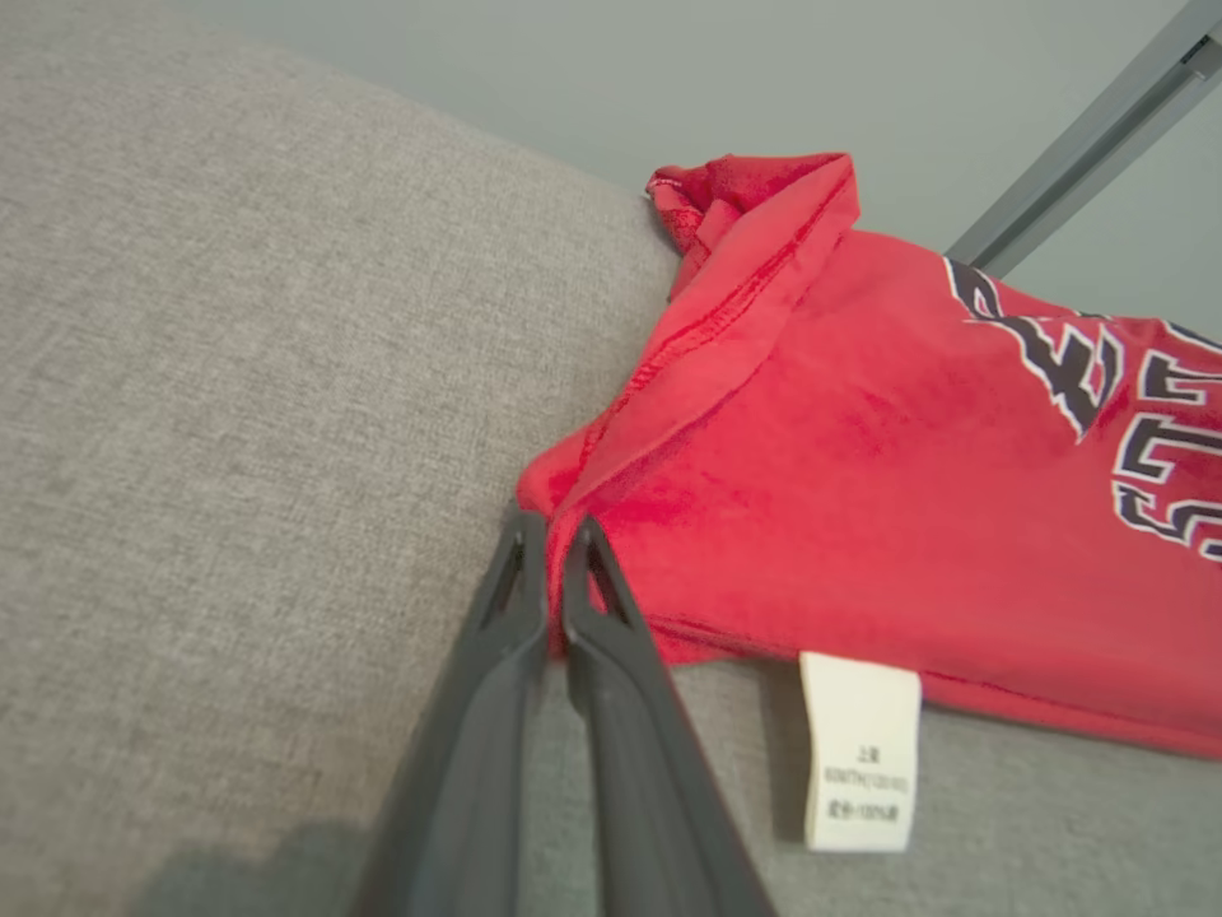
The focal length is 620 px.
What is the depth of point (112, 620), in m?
0.09
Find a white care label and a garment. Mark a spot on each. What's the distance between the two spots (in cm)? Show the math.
White care label: at (859, 692), depth ≈ 11.7 cm
Garment: at (945, 479), depth ≈ 17.7 cm
Offset in the image plane ≈ 6.7 cm
Depth offset = 17.7 − 11.7 = 6.0 cm
Distance = √(offset in the image plane² + depth offset²) = √(6.7² + 6.0²) = 9.0 cm
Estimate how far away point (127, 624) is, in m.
0.09
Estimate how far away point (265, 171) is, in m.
0.16
